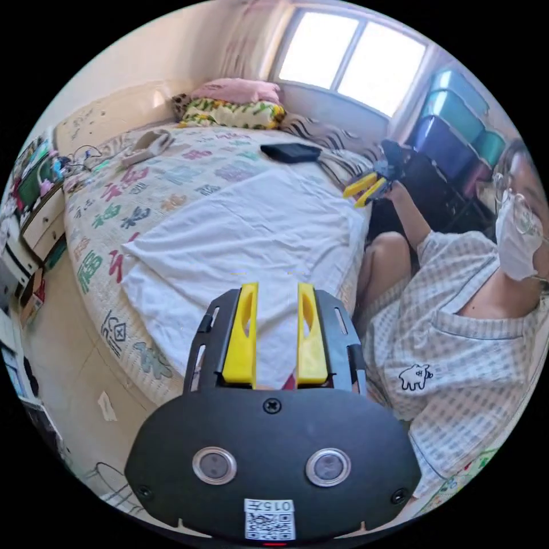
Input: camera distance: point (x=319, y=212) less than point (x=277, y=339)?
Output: No
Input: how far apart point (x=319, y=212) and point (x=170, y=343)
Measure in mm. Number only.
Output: 482
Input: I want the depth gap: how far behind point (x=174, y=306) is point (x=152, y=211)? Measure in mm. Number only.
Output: 96
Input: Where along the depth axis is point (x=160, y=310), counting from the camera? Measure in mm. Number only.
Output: 210
